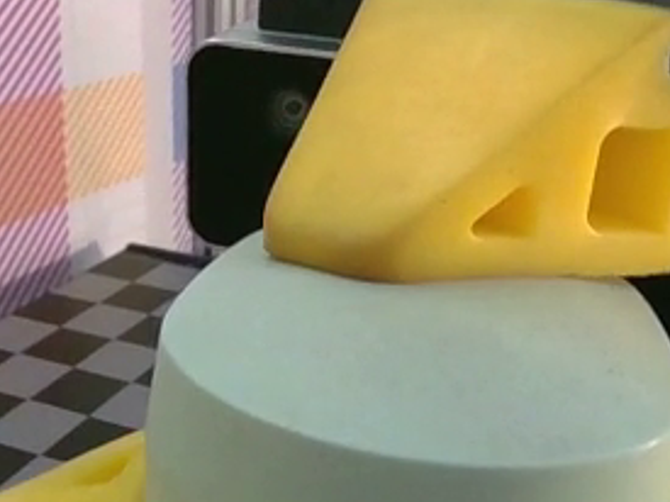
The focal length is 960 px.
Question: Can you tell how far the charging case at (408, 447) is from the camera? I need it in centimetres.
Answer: about 5.7 cm

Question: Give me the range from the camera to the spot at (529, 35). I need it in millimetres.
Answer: about 80 mm

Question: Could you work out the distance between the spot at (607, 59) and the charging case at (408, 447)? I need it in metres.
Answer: about 0.037 m

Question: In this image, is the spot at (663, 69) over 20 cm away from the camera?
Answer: no

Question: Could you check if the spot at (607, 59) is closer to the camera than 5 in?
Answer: yes

